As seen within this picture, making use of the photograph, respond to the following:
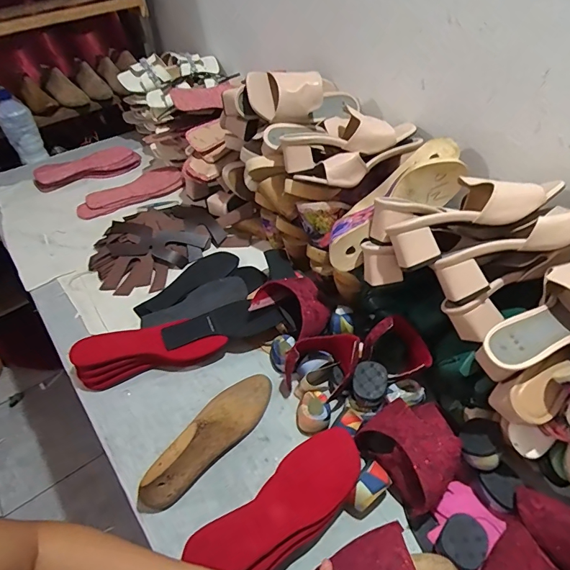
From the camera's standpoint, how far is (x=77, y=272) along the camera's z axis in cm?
86.2

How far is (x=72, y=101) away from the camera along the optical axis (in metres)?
1.33

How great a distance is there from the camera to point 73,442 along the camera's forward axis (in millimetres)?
1399

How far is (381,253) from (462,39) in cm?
35.4

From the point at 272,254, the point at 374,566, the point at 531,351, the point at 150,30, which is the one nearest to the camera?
the point at 374,566

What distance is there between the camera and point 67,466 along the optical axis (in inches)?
52.80

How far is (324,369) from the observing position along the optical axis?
2.149ft

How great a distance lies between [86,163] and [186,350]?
0.70 metres

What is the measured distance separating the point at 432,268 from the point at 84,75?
56.20 inches

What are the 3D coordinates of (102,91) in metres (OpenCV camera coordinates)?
(-0.621, -0.660, 1.370)

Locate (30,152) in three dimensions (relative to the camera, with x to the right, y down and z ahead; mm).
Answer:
(-792, -411, 1254)

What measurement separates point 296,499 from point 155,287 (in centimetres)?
50.8

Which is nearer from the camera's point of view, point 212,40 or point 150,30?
point 212,40

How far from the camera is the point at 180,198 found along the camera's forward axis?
102.8 cm

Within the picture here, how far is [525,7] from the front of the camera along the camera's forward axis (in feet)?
1.70

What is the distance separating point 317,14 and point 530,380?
1.31m

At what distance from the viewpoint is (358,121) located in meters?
0.67

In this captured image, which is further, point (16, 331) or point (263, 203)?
point (16, 331)

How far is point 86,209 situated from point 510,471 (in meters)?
1.03

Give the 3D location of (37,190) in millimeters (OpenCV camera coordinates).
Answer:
(-666, -255, 1085)

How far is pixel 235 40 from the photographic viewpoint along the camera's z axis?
47.47 inches

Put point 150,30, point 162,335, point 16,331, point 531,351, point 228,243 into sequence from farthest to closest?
1. point 16,331
2. point 150,30
3. point 228,243
4. point 162,335
5. point 531,351
